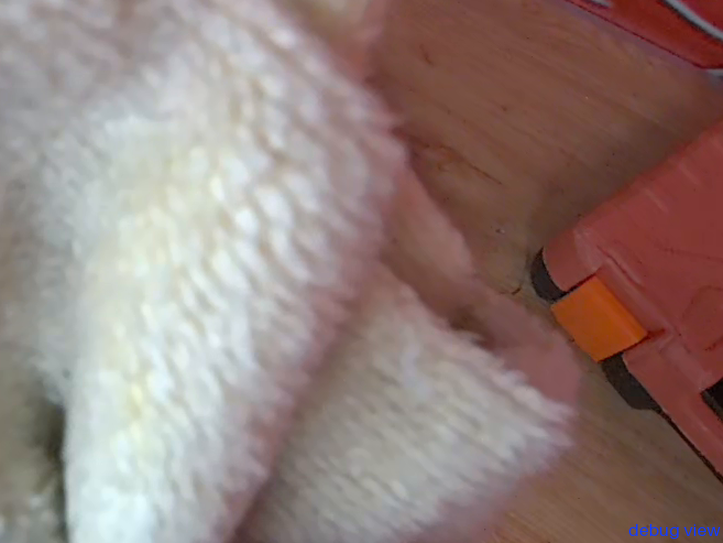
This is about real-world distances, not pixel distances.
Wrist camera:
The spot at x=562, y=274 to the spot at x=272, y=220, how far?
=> 41.3 cm
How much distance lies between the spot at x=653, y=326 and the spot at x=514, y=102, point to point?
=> 16.4 cm
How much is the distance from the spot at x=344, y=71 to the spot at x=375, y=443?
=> 4.0 cm
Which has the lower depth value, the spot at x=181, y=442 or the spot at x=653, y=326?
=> The spot at x=181, y=442
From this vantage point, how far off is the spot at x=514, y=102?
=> 54.0 cm
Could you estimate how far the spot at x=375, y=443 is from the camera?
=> 8.7 cm
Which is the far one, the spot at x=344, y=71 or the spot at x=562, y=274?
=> The spot at x=562, y=274
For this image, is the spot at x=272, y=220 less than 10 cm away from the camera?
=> Yep
